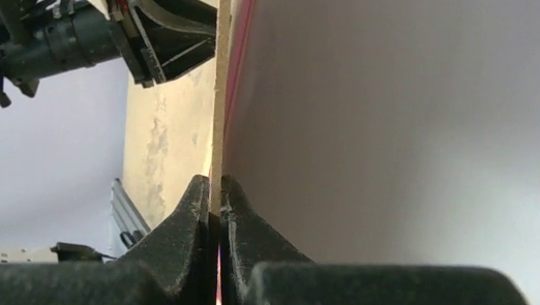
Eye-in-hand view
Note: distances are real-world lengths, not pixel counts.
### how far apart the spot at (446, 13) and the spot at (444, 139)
6.3 cm

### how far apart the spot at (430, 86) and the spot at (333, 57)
8.3 cm

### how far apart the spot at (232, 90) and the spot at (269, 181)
10.7 cm

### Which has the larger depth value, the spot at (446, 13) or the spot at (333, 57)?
The spot at (333, 57)

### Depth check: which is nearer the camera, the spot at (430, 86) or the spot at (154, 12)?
The spot at (430, 86)

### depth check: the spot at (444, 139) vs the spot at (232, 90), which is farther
The spot at (232, 90)

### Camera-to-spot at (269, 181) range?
38.2 cm

